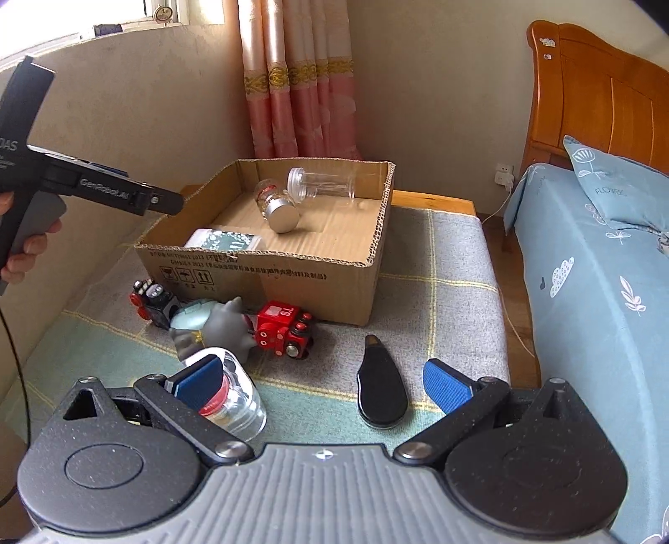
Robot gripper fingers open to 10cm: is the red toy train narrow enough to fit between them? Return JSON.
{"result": true}

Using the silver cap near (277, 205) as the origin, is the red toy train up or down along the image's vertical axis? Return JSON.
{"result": "down"}

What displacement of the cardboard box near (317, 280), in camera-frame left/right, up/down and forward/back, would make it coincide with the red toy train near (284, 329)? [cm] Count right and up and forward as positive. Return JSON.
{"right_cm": -2.7, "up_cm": -4.0, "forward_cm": -1.1}

